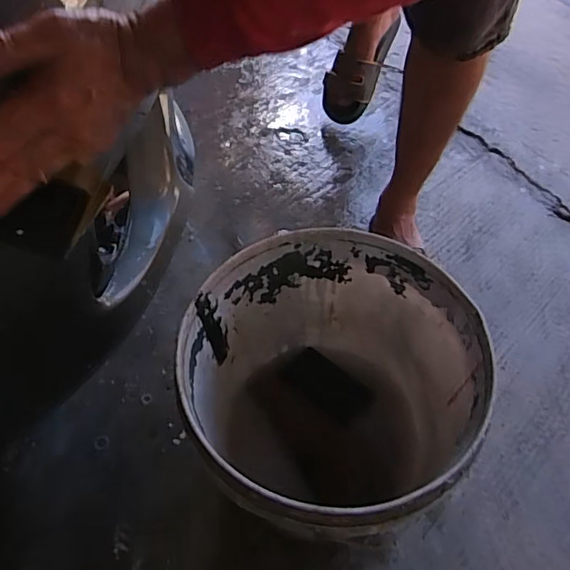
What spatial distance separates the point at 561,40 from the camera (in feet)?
5.38

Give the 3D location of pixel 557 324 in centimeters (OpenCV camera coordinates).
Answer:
(45.9, 6.6, 86.1)

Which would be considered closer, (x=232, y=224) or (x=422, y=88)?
(x=422, y=88)

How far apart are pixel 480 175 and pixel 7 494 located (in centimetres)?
99.3

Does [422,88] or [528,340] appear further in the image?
[528,340]

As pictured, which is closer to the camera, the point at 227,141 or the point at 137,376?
the point at 137,376

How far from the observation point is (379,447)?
68.3cm

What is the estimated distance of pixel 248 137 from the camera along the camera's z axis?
1121 millimetres

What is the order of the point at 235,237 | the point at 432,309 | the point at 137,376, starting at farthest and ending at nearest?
the point at 235,237 > the point at 137,376 > the point at 432,309

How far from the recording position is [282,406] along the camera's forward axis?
0.71m

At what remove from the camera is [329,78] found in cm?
111.1

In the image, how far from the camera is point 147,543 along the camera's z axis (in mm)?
682

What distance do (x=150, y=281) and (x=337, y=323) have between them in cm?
25.9

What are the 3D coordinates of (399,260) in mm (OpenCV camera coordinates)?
(128, -27, 568)

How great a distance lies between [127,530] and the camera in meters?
0.69

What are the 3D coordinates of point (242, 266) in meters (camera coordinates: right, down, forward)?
(-0.047, -0.020, 0.565)

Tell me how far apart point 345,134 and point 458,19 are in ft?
1.92

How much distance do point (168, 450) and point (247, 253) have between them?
36.1 centimetres

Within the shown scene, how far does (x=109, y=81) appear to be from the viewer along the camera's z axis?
0.36 m

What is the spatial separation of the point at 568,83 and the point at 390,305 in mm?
1123

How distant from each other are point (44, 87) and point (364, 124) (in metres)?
0.89

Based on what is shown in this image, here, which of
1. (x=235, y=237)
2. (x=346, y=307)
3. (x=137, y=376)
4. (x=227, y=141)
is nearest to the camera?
(x=346, y=307)

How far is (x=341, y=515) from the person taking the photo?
41.4cm
